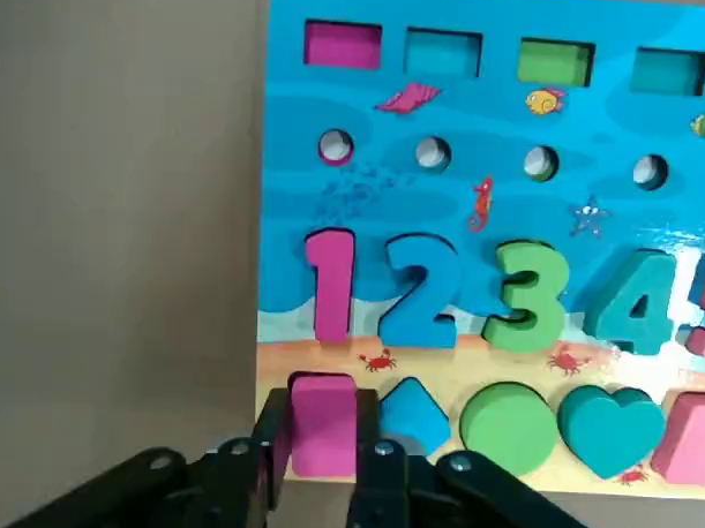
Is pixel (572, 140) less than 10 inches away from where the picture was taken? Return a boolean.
true
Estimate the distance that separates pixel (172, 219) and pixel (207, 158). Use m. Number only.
0.024
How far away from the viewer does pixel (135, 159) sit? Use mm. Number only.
150
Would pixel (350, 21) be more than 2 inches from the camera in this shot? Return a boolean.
true
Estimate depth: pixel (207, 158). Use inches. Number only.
5.9
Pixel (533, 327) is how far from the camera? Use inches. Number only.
6.0
